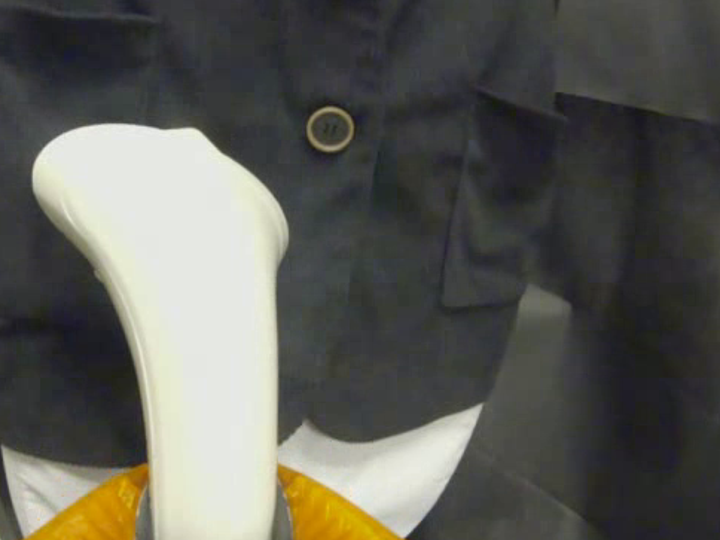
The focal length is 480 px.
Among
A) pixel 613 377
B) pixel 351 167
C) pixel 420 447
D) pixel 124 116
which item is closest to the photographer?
pixel 124 116

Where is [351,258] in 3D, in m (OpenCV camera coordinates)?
(-0.004, -0.007, 0.249)

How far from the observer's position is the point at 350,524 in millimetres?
104

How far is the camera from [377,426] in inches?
11.49

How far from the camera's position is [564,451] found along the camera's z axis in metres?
0.797

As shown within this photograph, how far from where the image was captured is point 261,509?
0.340 ft

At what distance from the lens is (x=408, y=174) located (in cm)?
25.7

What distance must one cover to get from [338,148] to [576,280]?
731 mm

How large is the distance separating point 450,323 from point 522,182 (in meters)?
0.115

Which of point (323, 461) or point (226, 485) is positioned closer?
point (226, 485)

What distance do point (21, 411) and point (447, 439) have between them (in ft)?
0.962

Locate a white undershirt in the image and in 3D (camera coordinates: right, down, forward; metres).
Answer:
(384, 479), at (0.027, 0.171, 0.317)

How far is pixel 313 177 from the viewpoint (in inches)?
8.91

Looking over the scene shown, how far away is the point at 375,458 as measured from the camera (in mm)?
309

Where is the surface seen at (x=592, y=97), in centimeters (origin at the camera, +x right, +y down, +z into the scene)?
(41.6, -31.8, 68.3)

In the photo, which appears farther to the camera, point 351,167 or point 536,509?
point 536,509

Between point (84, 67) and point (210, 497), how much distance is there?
0.197 m

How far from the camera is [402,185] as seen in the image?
0.845 ft
